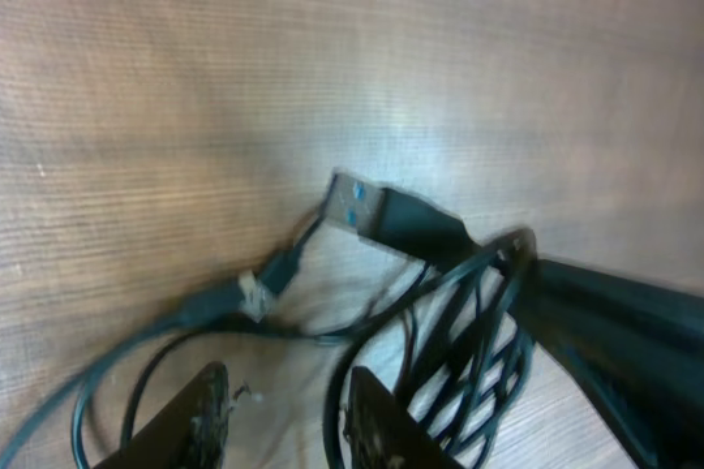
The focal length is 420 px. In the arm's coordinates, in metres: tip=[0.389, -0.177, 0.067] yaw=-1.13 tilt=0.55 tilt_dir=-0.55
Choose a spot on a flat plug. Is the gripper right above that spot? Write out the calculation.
Flat plug: pixel (357, 206)
Spot straight below the gripper: (198, 291)
Gap right in the image ≈ 0.019 m
Gap up in the image ≈ 0.040 m
Image right, in the arm's axes = (cos(yaw), sin(yaw)) = (cos(-1.13), sin(-1.13)) = (0.427, -0.904)
Image up, in the arm's axes = (-sin(yaw), cos(yaw)) = (0.904, 0.427)
Move = gap right × image right + gap up × image up = 0.019 × (0.427, -0.904) + 0.040 × (0.904, 0.427) = (0.044, 0.000) m
Goal = tip + move = (0.389, -0.177) + (0.044, 0.000) = (0.433, -0.177) m
Length of the move = √(0.044² + 0.000²) = 0.044 m
Lined up (within 0.02 m)? 0.044 ≥ 0.02, so no
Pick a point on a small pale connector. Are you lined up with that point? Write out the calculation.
Small pale connector: pixel (256, 293)
Spot straight below the gripper: (198, 291)
Gap right in the image ≈ 0.025 m
Gap up in the image ≈ -0.004 m
Image right, in the arm's axes = (cos(yaw), sin(yaw)) = (cos(-1.13), sin(-1.13)) = (0.427, -0.904)
Image up, in the arm's axes = (-sin(yaw), cos(yaw)) = (0.904, 0.427)
Move = gap right × image right + gap up × image up = 0.025 × (0.427, -0.904) + (-0.004) × (0.904, 0.427) = (0.007, -0.024) m
Goal = tip + move = (0.389, -0.177) + (0.007, -0.024) = (0.396, -0.201) m
Length of the move = √(0.007² + (-0.024)²) = 0.025 m
Lined up (within 0.02 m)? 0.025 ≥ 0.02, so no
